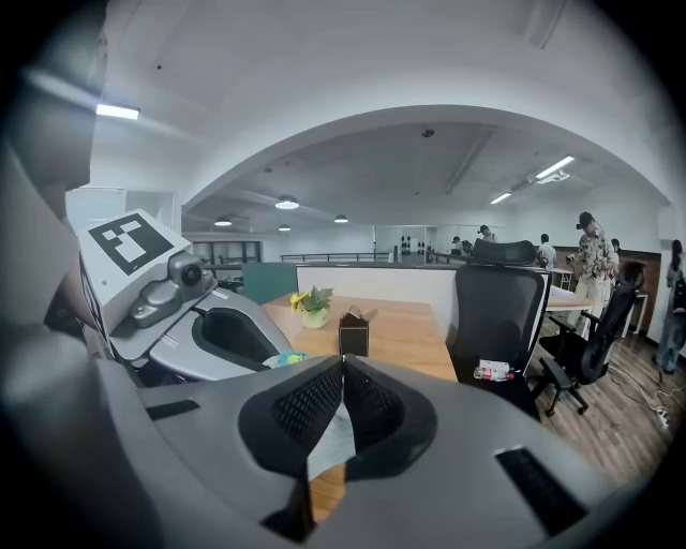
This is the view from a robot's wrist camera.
| lens-to-surface at (277,154) distance | 1.46 meters |
| nearest to cam (the surface at (272,253)|the surface at (278,128)) | The surface at (278,128) |
| the surface at (408,177) distance from viewpoint | 3.89 meters |
